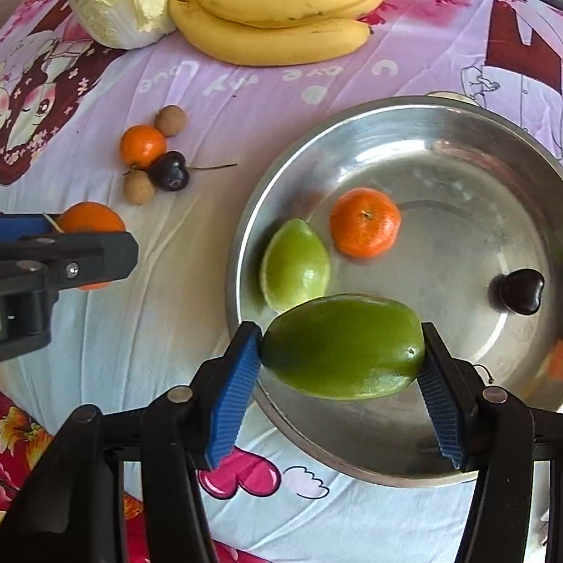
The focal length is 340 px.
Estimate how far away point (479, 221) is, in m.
0.214
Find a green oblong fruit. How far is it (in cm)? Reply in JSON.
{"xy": [343, 345], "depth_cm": 9.7}
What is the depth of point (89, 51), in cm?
26.1
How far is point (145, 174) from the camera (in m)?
0.211
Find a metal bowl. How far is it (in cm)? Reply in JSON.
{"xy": [485, 204], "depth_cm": 21.6}
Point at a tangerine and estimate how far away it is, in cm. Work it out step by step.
Position in the image: (365, 219)
Opposite edges: (352, 257), (375, 189)
Size in pixels = √((375 - 352)² + (257 - 189)²) = 72 px
Physical size ≈ 3.9 cm
Distance = focal length × physical size / size in pixels = 340 × 3.9 / 72 = 18.4 cm
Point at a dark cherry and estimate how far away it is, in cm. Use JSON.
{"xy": [167, 172], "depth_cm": 21.0}
